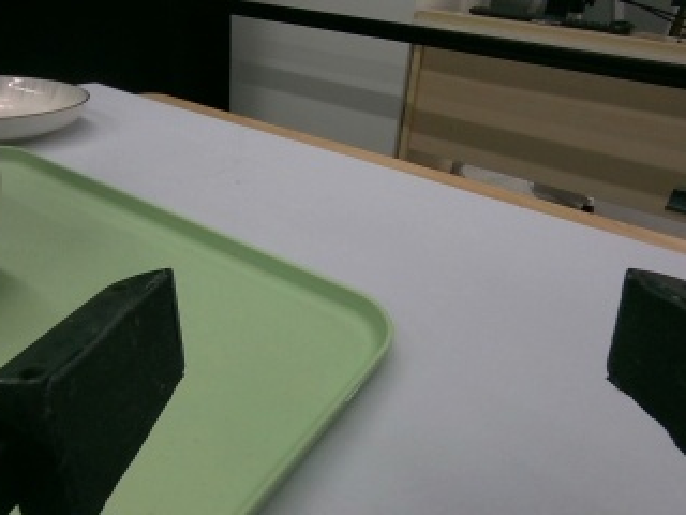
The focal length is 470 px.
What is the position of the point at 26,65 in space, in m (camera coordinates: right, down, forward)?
(-0.745, -0.453, 1.106)

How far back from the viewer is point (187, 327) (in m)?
0.226

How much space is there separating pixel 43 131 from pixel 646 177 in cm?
130.6

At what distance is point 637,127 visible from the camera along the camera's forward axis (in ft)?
3.777

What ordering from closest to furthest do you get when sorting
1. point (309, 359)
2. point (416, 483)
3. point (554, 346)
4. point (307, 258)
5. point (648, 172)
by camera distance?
point (416, 483), point (309, 359), point (554, 346), point (307, 258), point (648, 172)

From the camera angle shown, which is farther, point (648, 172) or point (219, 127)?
point (648, 172)

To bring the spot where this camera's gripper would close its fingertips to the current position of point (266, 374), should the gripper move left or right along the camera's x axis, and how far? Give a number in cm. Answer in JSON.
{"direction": "left", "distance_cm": 4.4}

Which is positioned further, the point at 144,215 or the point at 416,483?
the point at 144,215

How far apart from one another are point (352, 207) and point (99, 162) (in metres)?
0.224

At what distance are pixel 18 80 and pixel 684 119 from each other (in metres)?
1.324

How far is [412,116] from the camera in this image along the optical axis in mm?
1425

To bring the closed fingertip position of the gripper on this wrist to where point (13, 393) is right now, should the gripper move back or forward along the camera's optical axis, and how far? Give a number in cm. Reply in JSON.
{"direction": "back", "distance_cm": 5.6}

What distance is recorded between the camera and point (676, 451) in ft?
0.614

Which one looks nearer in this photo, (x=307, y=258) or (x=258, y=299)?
(x=258, y=299)

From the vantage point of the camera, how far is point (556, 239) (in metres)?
0.358

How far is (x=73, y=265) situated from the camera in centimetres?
26.4

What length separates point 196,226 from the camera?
0.297 metres

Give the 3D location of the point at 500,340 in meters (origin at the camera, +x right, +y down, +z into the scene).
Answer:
(0.083, 0.043, 0.242)

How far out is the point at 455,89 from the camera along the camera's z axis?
132.2 cm

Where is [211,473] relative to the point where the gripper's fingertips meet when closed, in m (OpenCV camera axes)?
(-0.057, 0.068, 0.050)

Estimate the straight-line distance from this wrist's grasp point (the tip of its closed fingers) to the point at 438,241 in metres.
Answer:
0.232

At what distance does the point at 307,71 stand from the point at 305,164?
145.4cm

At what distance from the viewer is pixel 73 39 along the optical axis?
1.185 meters

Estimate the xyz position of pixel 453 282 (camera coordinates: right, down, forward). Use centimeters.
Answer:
(6.9, 1.5, 28.9)

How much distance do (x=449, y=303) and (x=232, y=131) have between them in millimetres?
352

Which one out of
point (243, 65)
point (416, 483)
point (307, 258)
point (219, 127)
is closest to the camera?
point (416, 483)

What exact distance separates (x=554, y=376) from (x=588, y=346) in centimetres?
3.8
